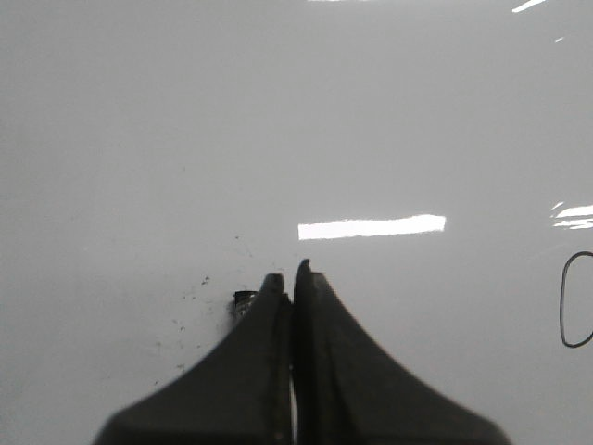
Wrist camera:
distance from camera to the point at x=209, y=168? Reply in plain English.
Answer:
The depth is 0.366 metres.
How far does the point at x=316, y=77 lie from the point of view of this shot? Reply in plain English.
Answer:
About 0.377 metres.
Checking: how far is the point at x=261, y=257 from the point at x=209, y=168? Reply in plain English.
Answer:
0.083 metres
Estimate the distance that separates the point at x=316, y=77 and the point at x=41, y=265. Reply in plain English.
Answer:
It comes to 0.263 metres.
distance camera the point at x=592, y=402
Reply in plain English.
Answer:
0.367 metres.
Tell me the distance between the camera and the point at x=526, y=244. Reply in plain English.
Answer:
It's roughly 0.377 metres from the lens.
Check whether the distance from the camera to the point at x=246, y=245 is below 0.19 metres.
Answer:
no
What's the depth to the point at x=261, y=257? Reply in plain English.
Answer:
Around 0.365 metres.
